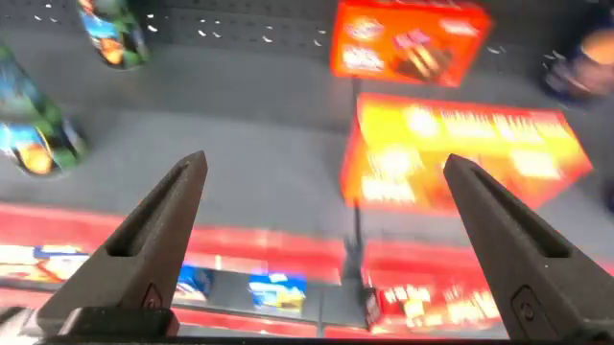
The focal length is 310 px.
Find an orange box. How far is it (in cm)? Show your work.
Location: (410, 41)
Edges: (335, 32), (480, 46)
Span in pixels = √((480 - 335)² + (46 - 32)²) = 146 px
Physical span ≈ 18.8 cm
Depth = focal length · physical span / span in pixels = 310 · 18.8 / 146 = 39.9 cm
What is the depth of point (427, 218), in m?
0.308
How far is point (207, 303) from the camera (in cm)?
63.0
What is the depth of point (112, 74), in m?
0.419
